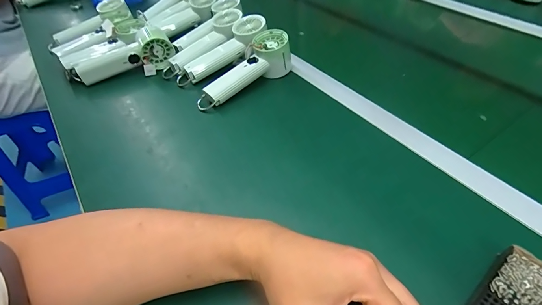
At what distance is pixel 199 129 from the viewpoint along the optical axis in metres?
0.47

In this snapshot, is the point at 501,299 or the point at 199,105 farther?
the point at 199,105

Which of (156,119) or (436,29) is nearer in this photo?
(156,119)

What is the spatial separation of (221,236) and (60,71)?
55.2 cm

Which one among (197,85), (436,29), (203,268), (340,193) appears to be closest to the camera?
(203,268)

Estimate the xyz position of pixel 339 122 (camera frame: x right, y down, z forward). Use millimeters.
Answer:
(108, -48, 474)

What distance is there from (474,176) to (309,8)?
0.97 m

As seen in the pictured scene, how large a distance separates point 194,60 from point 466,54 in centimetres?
96.5

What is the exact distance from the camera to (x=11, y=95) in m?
0.97

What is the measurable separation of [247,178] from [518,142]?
38.0cm

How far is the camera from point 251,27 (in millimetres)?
547

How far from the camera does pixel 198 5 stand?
0.66 metres

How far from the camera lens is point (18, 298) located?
0.859 ft

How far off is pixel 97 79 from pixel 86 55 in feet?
0.23

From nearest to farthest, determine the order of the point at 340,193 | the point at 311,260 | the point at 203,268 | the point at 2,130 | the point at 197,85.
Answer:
the point at 311,260, the point at 203,268, the point at 340,193, the point at 197,85, the point at 2,130

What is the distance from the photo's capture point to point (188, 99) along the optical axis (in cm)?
52.3

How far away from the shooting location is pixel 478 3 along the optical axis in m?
0.81

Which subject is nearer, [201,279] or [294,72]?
[201,279]

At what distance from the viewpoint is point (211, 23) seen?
2.021 ft

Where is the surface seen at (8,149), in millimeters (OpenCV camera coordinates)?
(-1073, -10, 1228)

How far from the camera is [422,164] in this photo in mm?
407

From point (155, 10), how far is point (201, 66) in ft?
0.93

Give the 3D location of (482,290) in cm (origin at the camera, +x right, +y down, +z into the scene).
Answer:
(19.5, 12.7, 27.7)
